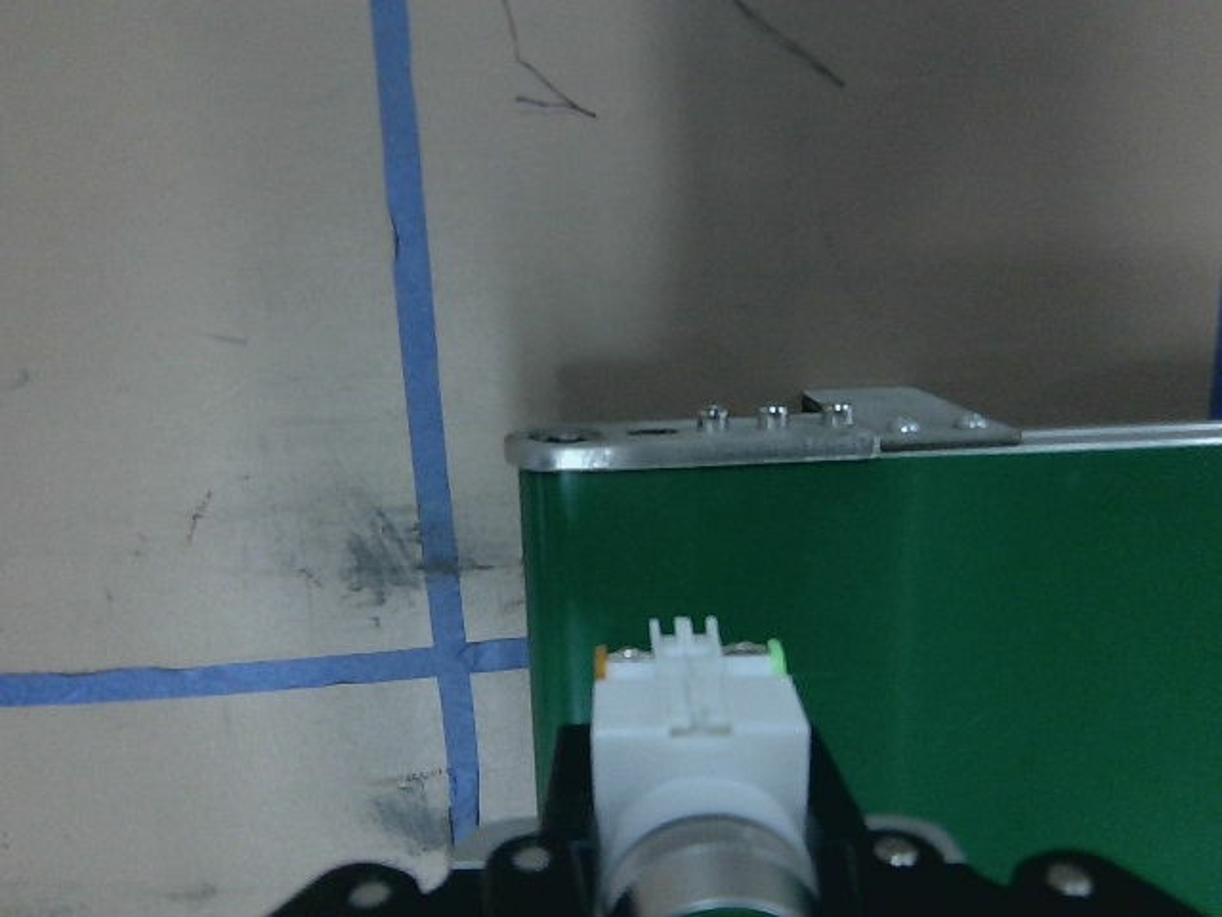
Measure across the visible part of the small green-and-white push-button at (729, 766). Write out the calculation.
Physical span: about 3.0 cm
Edge pixels: (590, 771), (808, 764)
Apparent span = sqrt((808 - 590)^2 + (771 - 764)^2) = 218 px
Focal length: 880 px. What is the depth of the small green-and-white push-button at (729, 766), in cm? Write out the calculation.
Depth = focal length * physical span / apparent span = 880 * 3.0 / 218 = 12.1 cm
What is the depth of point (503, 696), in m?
0.279
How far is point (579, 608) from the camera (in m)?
0.200
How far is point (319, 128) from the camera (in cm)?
24.2
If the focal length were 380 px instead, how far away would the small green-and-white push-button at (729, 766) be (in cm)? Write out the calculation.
Depth = focal length * physical span / apparent span = 380 * 3.0 / 218 = 5.2 cm
